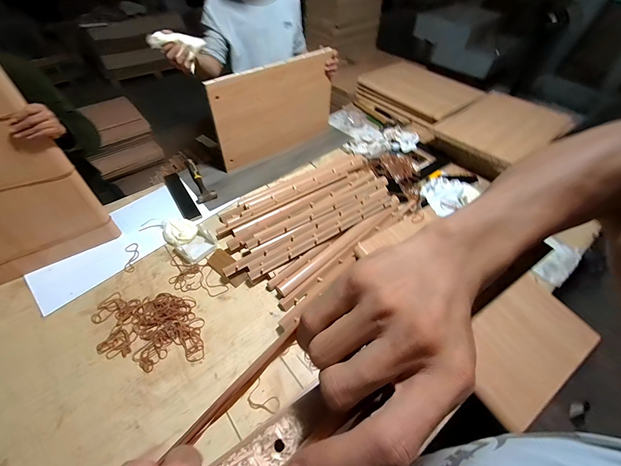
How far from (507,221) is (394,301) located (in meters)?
0.119

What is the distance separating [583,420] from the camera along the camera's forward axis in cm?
137.6

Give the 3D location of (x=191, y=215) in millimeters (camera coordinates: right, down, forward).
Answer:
(-435, -63, 1058)

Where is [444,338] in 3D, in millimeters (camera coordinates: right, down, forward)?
(60, 48, 131)

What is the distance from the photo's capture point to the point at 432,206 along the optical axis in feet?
3.375

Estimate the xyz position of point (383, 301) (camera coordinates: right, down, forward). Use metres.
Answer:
(0.035, 0.033, 0.139)

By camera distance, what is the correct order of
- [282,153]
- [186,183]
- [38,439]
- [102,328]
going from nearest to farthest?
[38,439] → [102,328] → [186,183] → [282,153]

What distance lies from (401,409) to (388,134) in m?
1.438

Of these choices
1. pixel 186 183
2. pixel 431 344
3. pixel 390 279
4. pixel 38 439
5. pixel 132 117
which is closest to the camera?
pixel 431 344

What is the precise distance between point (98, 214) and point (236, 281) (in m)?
0.485

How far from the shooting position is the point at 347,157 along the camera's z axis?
1334 mm

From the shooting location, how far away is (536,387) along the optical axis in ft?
2.232

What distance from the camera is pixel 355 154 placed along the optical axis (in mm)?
1368

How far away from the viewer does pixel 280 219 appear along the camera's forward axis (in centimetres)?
103.4

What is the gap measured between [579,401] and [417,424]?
6.381 ft

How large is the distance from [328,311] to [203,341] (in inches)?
28.88

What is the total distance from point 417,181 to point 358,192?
0.311 metres

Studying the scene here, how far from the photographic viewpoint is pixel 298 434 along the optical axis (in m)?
0.162

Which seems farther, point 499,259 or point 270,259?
point 270,259

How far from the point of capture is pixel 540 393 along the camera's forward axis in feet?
2.210

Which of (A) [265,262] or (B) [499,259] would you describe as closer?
(B) [499,259]

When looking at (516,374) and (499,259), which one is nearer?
(499,259)

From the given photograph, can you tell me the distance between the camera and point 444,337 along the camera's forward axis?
5.14 inches
